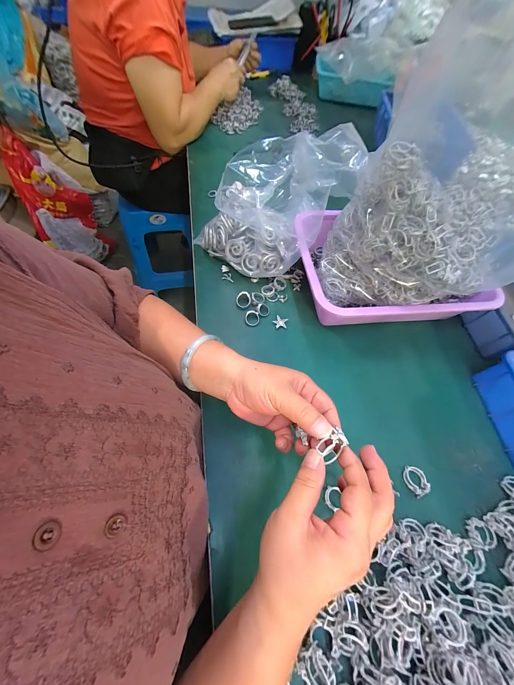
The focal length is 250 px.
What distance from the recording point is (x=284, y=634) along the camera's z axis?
0.155 meters

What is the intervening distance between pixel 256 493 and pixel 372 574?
138 millimetres

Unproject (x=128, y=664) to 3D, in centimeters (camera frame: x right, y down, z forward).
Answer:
(-7.2, 18.1, 13.8)

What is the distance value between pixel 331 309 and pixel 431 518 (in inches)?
11.02

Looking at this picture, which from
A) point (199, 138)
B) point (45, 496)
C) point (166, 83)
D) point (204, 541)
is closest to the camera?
point (45, 496)

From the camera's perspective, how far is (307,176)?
0.534 meters

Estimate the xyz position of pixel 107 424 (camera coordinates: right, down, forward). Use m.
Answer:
(-0.104, 0.057, 0.171)

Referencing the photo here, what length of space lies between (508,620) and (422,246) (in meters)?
0.394

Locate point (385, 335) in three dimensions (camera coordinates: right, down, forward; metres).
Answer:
(0.218, -0.011, 0.417)

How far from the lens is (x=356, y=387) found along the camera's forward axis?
375 millimetres

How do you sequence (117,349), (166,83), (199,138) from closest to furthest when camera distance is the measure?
(117,349) < (166,83) < (199,138)

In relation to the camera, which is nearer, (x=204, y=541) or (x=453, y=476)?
(x=204, y=541)

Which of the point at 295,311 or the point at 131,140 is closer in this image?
the point at 295,311

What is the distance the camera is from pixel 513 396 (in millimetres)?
327

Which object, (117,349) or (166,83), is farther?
(166,83)

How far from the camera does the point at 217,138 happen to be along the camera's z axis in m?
0.671

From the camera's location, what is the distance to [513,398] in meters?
0.326

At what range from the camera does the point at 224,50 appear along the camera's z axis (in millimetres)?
698

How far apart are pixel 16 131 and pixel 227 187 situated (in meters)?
1.362

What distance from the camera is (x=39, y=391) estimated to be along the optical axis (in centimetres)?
15.0

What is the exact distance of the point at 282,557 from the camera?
0.164m

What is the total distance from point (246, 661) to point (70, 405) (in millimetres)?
197

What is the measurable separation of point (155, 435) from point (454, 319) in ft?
1.662
